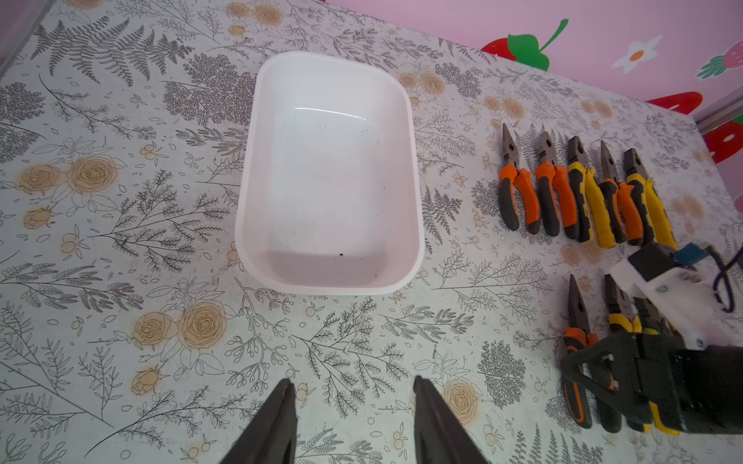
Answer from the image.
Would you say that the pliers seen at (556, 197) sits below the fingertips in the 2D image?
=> No.
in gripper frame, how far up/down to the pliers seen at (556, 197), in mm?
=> In the gripper's own frame, the vertical correction needed to align with the pliers seen at (556, 197) is 27mm down.
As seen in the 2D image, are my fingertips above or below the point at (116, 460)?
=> The fingertips appear above the point at (116, 460) in the 2D image.
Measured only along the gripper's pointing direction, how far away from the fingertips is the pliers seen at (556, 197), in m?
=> To be level with the pliers seen at (556, 197), the gripper must still advance 0.293m.
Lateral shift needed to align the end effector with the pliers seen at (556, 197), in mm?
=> I need to move sideways to line up with the pliers seen at (556, 197), and the move is 276mm right.
